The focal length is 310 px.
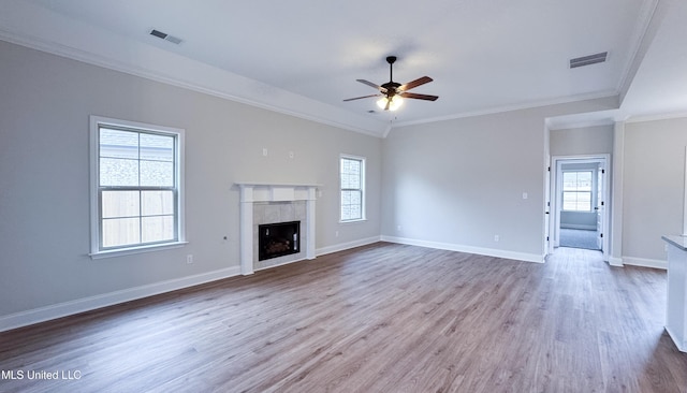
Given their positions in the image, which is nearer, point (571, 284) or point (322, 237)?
point (571, 284)

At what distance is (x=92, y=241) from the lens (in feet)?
11.1

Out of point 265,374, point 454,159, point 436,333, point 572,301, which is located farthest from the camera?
point 454,159

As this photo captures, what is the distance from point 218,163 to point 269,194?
3.29ft

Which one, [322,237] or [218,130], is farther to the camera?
[322,237]

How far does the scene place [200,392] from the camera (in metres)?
2.03

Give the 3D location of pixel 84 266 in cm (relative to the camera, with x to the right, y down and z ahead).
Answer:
(-283, 77, 335)

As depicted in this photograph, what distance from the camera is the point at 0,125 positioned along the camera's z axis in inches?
112

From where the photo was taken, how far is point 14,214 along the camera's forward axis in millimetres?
2938

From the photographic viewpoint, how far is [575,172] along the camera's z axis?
33.3 ft

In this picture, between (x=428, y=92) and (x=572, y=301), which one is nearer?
(x=572, y=301)

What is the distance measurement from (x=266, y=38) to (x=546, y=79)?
3983mm

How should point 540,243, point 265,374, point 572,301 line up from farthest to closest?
point 540,243 → point 572,301 → point 265,374

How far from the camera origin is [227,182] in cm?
466

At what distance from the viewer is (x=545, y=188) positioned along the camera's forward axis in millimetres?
5812

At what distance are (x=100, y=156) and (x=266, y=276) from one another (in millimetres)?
2637

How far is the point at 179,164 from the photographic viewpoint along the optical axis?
411 cm

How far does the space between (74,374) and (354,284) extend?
3030 mm

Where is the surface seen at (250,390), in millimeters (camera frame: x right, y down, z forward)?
(-625, 1305, 2066)

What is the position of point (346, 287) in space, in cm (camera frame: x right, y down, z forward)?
(4, 126, 425)

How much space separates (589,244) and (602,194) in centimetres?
194

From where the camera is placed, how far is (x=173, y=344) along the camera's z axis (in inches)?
105

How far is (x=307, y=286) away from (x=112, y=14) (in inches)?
146
